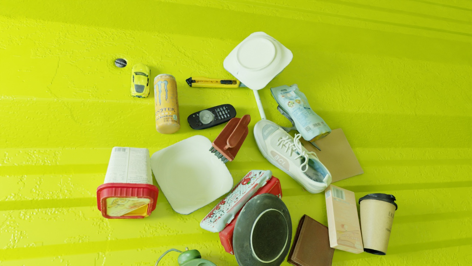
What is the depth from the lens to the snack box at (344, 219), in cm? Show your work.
Opposite edges: (339, 187), (347, 251)
Physical size across the view ≈ 16.1 cm
Size in pixels = √((347 - 339)² + (251 - 187)²) = 64 px
Focal length ≈ 340 px
Distance from the camera = focal length · physical size / size in pixels = 340 · 16.1 / 64 = 85.5 cm
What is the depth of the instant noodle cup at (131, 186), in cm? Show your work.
Opposite edges: (127, 147), (127, 218)
Physical size across the view ≈ 14.9 cm
Size in pixels = 218 - 147 = 71 px
Distance from the camera = focal length · physical size / size in pixels = 340 · 14.9 / 71 = 71.4 cm
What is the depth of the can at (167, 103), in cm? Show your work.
Opposite edges: (164, 73), (168, 134)
Physical size across the view ≈ 15.0 cm
Size in pixels = √((168 - 164)² + (134 - 73)²) = 61 px
Distance from the camera = focal length · physical size / size in pixels = 340 · 15.0 / 61 = 83.6 cm
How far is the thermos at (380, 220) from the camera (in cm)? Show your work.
Opposite edges: (376, 193), (381, 255)
Physical size across the view ≈ 15.5 cm
Size in pixels = √((381 - 376)² + (255 - 193)²) = 62 px
Distance from the camera = focal length · physical size / size in pixels = 340 · 15.5 / 62 = 85.0 cm
